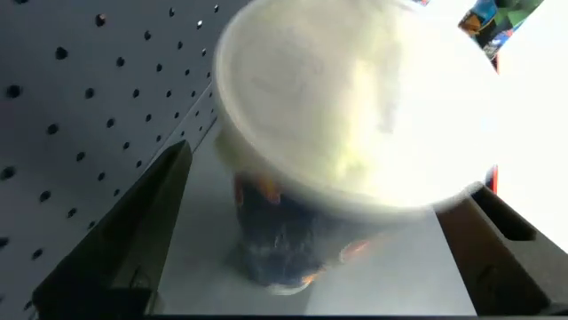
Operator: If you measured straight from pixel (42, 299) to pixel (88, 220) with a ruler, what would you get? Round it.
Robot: Approximately 14 cm.
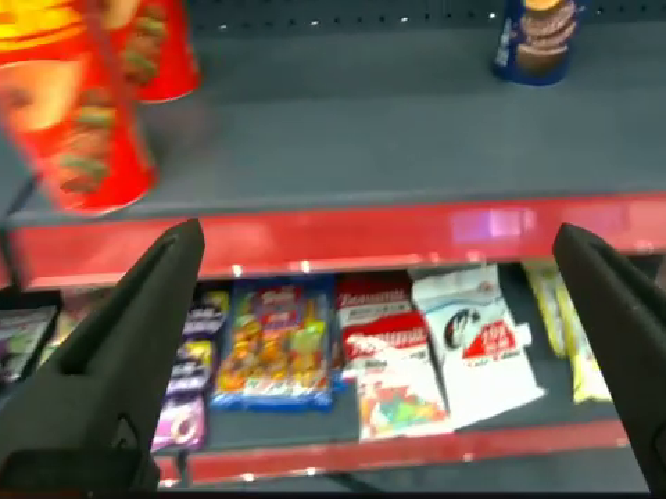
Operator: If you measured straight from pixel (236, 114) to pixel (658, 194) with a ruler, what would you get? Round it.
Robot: Approximately 31 cm.
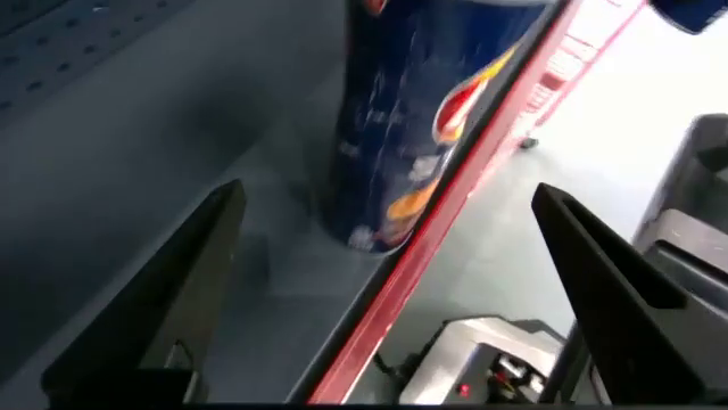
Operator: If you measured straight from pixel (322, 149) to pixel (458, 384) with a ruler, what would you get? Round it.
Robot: Approximately 85 cm.
